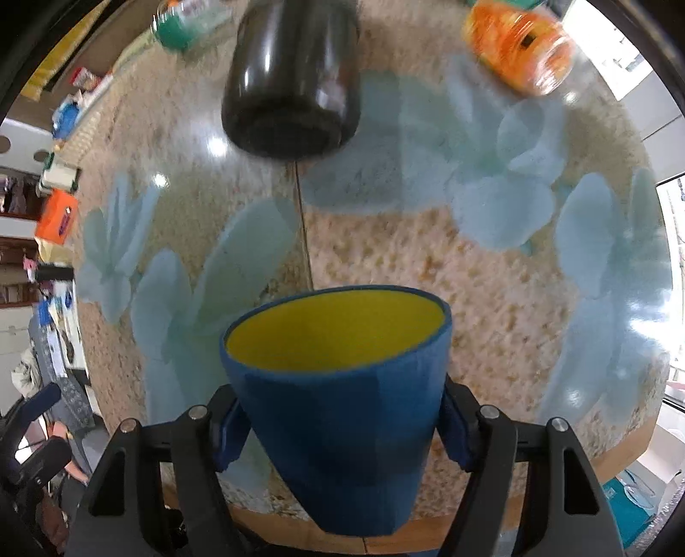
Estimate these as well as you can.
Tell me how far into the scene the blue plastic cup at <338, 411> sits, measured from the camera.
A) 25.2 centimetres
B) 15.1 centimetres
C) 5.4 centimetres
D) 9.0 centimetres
C)
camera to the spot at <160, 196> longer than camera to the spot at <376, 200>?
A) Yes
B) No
A)
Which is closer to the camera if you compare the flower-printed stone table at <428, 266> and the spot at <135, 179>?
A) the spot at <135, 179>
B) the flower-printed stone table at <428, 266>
B)
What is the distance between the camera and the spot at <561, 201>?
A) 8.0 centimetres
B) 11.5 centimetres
B)
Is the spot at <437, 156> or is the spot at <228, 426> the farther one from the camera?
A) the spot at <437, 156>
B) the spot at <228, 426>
A)
